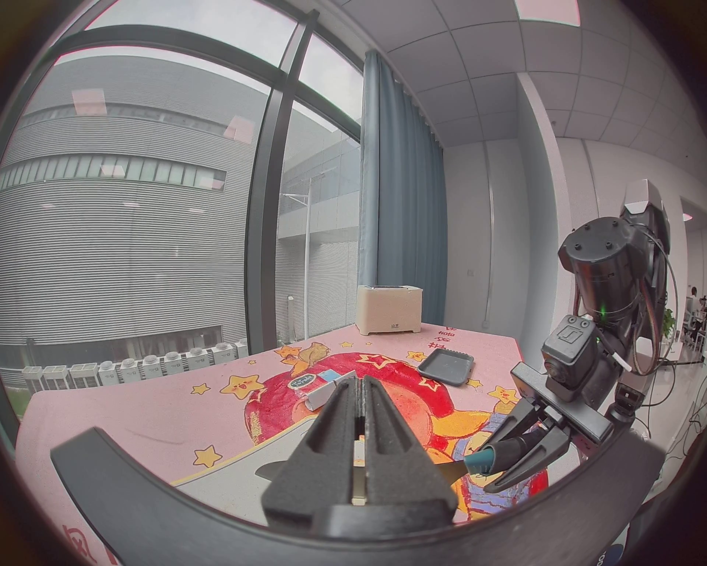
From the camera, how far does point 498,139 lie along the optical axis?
191.5cm

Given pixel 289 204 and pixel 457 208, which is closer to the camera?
pixel 289 204

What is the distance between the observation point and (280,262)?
0.88 metres

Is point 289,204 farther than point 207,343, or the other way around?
point 289,204

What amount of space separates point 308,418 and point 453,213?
2.88 m

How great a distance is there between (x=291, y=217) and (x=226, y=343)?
26.05 inches

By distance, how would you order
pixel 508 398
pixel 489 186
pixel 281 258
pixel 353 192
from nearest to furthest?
pixel 508 398
pixel 281 258
pixel 353 192
pixel 489 186

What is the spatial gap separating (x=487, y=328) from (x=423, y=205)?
1.81 m

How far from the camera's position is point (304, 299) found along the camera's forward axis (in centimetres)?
101.2

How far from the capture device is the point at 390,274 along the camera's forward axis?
1.12 meters

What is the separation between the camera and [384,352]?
50.6 cm

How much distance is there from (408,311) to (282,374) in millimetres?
458

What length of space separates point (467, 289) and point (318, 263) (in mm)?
2186

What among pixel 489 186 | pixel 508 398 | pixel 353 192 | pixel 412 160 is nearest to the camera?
pixel 508 398

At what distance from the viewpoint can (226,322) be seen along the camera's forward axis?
0.72 metres

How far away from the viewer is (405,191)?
4.535ft

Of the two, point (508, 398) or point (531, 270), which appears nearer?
point (508, 398)

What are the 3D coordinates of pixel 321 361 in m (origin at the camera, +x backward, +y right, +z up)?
(-0.437, -0.077, -0.187)

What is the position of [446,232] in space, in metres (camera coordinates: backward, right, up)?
(-2.497, 1.292, 0.700)

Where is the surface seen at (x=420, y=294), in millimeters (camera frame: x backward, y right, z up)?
(-669, 238, -44)

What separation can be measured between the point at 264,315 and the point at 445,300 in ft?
8.10

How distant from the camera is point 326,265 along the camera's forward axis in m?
1.12

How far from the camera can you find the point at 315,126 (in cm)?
95.2
